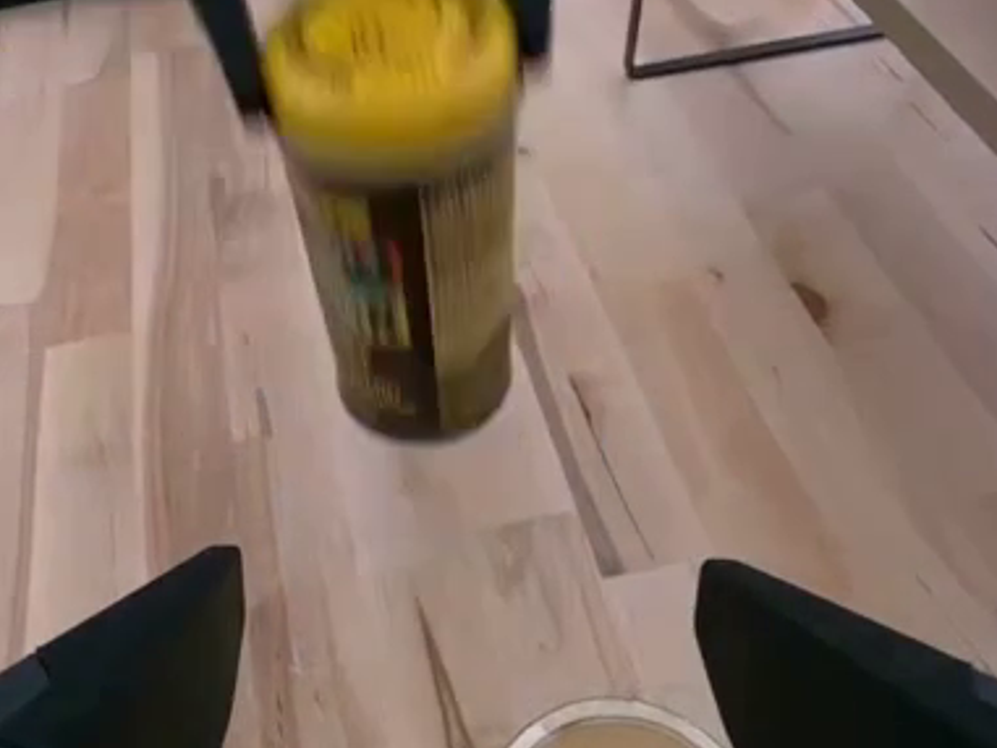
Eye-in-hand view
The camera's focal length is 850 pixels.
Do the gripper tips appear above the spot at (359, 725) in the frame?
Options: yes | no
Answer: yes
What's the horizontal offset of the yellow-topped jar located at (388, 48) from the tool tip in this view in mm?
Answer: 12 millimetres to the left.
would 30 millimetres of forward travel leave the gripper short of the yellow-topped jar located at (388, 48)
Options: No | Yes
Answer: Yes
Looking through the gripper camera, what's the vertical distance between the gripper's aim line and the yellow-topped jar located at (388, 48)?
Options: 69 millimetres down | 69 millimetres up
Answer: 69 millimetres up
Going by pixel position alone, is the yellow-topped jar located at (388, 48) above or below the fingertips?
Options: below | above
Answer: above
